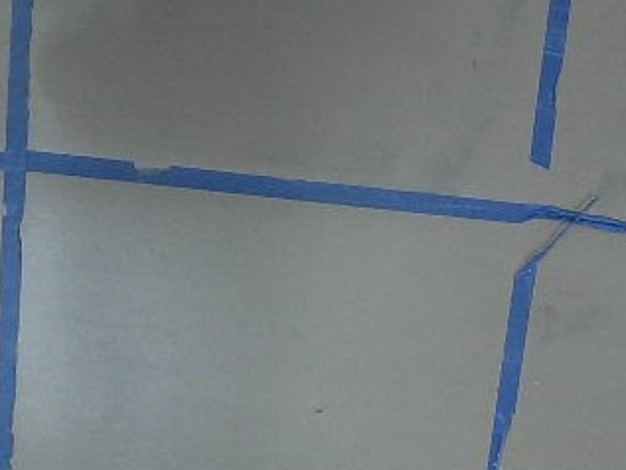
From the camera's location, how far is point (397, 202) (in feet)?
1.42

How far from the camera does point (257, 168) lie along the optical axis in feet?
1.43

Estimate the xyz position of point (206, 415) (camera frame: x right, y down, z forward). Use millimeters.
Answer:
(-51, 88, 460)

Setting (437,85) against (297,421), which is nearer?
(437,85)

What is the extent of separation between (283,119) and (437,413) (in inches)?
6.36

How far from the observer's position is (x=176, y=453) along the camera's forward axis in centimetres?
46.5

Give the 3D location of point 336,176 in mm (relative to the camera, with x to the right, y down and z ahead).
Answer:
(11, -27, 433)

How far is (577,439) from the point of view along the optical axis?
1.462 feet

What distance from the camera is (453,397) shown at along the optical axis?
0.45m

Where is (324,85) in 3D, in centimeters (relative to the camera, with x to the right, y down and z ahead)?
(0.6, -6.9, 42.6)

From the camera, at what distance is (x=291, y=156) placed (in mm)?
433

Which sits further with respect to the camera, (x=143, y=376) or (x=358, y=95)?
(x=143, y=376)

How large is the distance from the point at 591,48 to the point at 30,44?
255 millimetres

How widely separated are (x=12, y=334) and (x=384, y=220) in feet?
0.61

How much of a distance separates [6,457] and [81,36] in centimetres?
20.7

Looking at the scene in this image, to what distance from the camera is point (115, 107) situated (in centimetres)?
43.7

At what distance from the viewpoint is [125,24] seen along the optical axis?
1.409 ft

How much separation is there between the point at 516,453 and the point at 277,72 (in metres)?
0.22

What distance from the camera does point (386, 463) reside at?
0.46 meters

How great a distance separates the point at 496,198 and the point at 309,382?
0.13 meters
